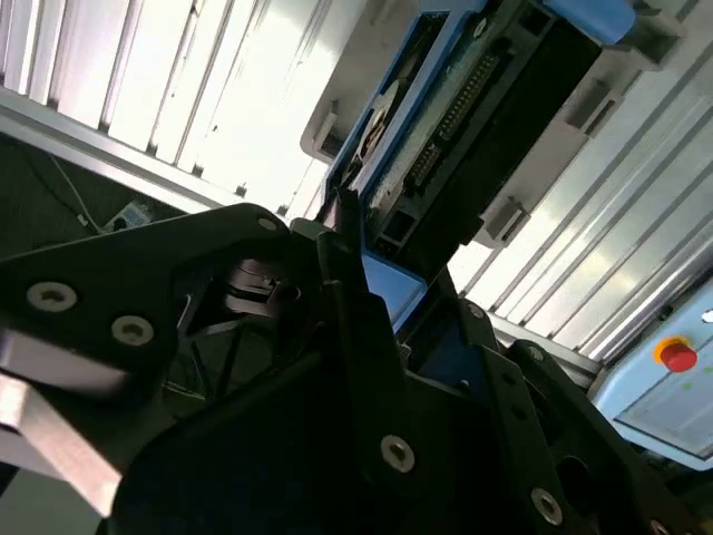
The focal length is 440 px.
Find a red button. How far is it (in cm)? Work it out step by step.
Location: (680, 357)
Endpoints: (667, 368), (688, 347)
Size in pixels = sqrt((688 - 667)^2 + (368 - 347)^2) = 30 px
Physical size ≈ 2.8 cm
Distance = focal length * physical size / size in pixels = 440 * 2.8 / 30 = 41.1 cm
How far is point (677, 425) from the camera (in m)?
0.514
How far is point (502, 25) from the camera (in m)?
0.097
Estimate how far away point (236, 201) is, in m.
0.394
